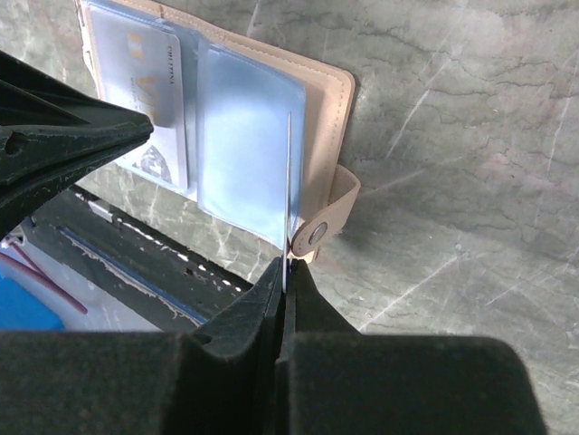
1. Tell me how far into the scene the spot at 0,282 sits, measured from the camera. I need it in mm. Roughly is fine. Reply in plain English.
Roughly 607 millimetres.
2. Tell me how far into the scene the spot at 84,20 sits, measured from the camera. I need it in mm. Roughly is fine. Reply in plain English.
Roughly 208 millimetres.
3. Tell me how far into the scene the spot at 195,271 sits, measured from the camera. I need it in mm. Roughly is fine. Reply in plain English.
Roughly 290 millimetres.
